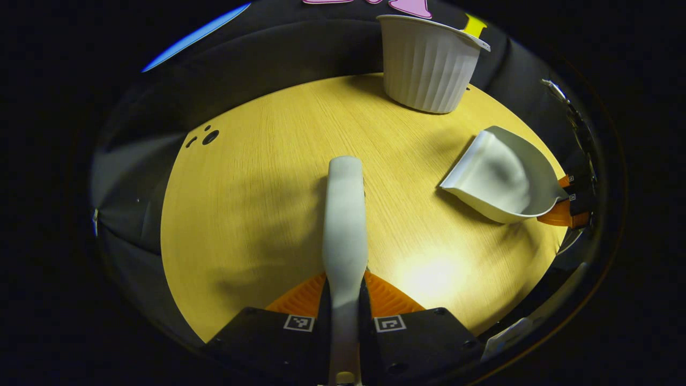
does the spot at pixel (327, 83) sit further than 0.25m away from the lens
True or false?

true

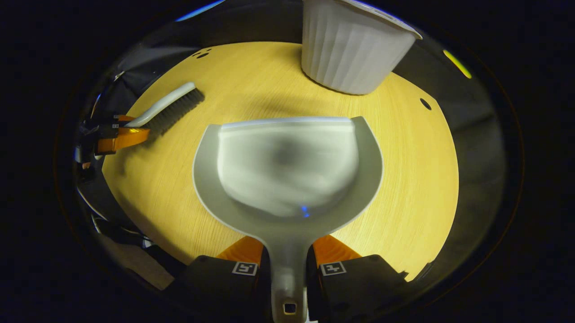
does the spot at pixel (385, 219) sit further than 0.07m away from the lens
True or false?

true

